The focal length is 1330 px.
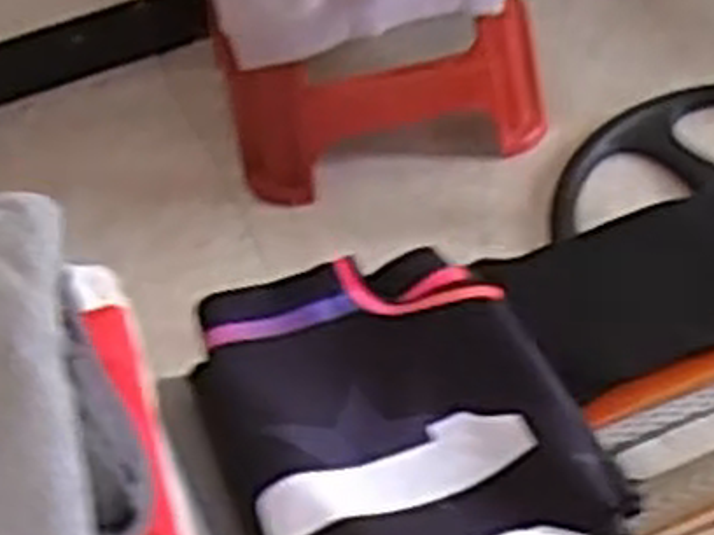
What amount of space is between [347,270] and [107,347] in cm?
19.3

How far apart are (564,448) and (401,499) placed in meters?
0.08

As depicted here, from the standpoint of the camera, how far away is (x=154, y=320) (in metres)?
1.46

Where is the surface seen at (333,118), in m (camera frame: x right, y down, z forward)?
(-0.029, -0.183, 1.617)

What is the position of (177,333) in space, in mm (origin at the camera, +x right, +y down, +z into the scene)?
(-196, 72, 1465)

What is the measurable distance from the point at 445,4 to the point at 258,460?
988 millimetres

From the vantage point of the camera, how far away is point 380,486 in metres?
0.62

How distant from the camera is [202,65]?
1.87m

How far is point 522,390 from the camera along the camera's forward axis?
64.6 cm

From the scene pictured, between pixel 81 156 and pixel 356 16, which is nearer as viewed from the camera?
pixel 356 16

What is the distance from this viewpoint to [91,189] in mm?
1854

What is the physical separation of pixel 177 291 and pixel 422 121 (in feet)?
1.24

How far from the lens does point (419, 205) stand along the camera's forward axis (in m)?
1.62

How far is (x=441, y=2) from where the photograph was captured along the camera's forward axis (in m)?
1.52

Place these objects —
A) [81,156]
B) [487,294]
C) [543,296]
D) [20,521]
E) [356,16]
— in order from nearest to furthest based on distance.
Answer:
1. [20,521]
2. [487,294]
3. [543,296]
4. [356,16]
5. [81,156]

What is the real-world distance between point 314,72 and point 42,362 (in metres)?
1.15

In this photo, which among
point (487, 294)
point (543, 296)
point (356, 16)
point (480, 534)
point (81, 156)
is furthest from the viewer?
point (81, 156)

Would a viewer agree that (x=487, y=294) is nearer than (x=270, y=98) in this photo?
Yes

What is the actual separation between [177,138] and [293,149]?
288 mm

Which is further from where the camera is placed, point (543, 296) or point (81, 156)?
point (81, 156)

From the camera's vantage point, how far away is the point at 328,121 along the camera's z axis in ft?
5.31

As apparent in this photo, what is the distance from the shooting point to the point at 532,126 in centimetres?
165.7

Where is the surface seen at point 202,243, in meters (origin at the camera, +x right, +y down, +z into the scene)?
(-0.181, -0.028, 1.558)
